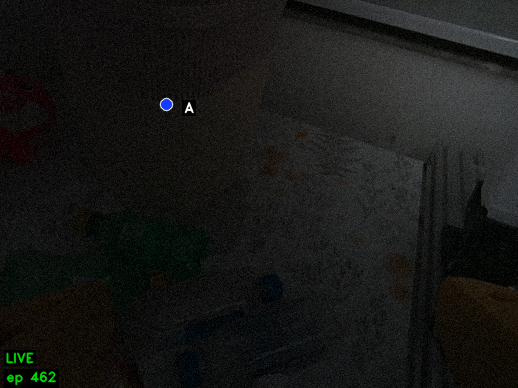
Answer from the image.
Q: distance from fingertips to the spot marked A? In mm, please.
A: Around 337 mm
